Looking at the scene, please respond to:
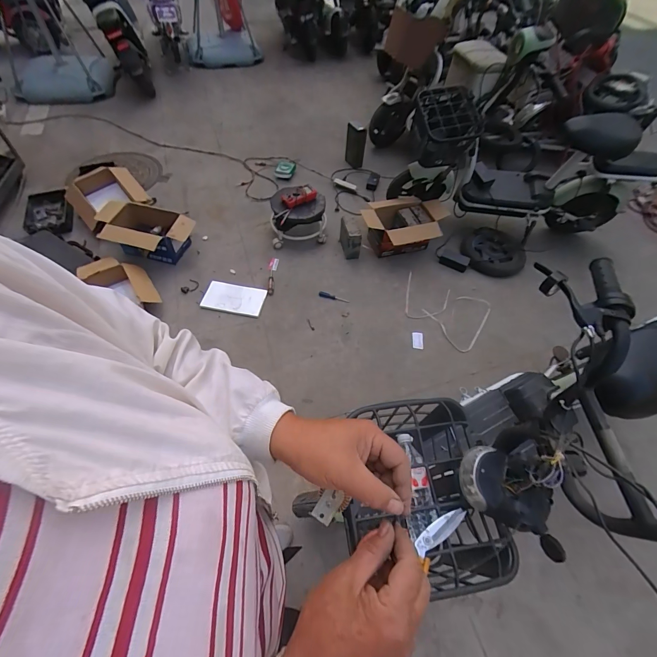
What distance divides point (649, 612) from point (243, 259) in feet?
7.06

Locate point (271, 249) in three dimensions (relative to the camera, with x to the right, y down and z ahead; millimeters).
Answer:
(-341, -472, 1978)

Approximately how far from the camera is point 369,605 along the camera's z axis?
24.7 centimetres

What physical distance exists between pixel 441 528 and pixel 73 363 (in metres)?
0.58

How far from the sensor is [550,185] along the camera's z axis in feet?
6.70

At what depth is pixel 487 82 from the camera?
212.9 cm

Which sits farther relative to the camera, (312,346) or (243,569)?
(312,346)

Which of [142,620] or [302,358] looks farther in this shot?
[302,358]

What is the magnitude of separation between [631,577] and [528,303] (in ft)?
4.00

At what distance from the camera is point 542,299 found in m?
1.82

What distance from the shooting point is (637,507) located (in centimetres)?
43.4

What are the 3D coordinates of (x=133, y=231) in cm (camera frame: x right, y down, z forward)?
(-99.6, -49.7, 169.2)

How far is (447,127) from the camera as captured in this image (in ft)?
5.63

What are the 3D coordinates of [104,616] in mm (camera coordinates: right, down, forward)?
(-103, 132, 152)

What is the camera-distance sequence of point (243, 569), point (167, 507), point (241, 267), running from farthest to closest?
1. point (241, 267)
2. point (243, 569)
3. point (167, 507)

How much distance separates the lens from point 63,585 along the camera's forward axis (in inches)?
5.71

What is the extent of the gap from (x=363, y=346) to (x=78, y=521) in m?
1.50

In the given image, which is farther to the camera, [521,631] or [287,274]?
[287,274]

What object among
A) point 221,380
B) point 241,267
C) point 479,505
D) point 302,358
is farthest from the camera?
point 241,267

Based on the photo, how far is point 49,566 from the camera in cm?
14.3

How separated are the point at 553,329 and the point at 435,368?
0.70 m

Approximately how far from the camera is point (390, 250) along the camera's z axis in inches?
76.81
